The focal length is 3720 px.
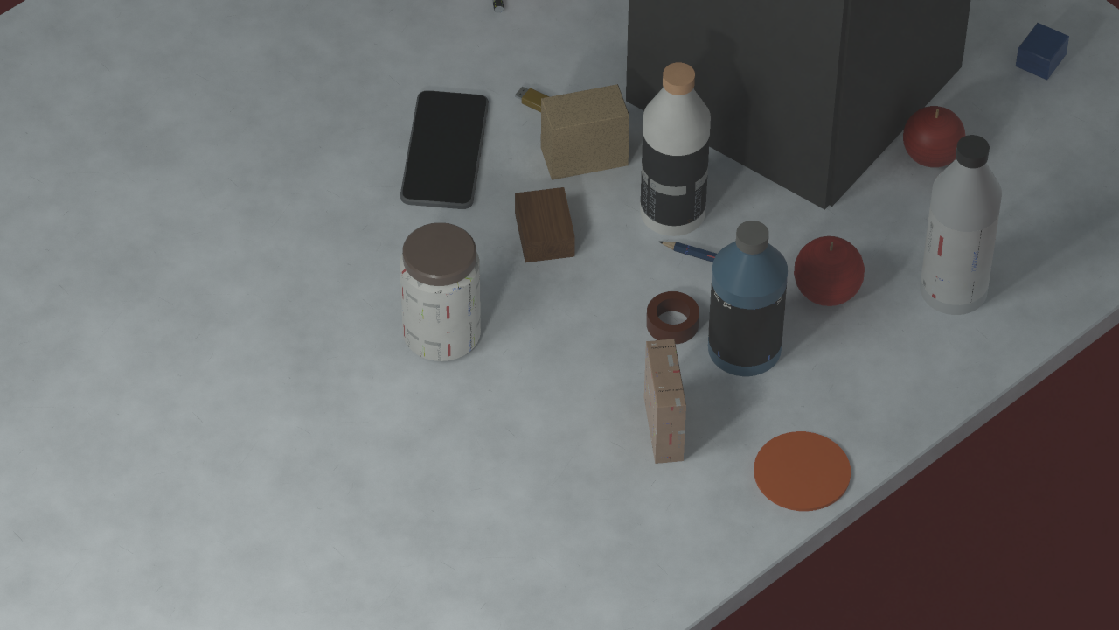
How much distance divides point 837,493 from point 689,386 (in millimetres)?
186

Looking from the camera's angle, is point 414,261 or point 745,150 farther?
point 745,150

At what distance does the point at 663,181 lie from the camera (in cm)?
356.8

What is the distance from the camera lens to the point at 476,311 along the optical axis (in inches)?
137.66

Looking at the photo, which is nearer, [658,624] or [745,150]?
[658,624]

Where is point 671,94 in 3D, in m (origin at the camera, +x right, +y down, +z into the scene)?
(0.105, -0.207, 3.497)

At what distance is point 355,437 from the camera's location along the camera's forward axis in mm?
3467

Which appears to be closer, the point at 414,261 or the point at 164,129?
the point at 414,261

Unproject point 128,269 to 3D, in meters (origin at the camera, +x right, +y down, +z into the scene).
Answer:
(-0.417, -0.043, 3.595)

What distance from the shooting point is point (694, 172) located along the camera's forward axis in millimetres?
3563

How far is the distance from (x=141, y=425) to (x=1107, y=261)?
94.4 cm

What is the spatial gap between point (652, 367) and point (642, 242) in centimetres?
23.9

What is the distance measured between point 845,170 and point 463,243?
41.7 cm

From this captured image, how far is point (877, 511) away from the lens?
4469 millimetres

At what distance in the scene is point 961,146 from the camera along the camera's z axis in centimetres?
342.8

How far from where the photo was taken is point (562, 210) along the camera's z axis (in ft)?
11.835

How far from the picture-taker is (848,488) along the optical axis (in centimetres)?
343.2
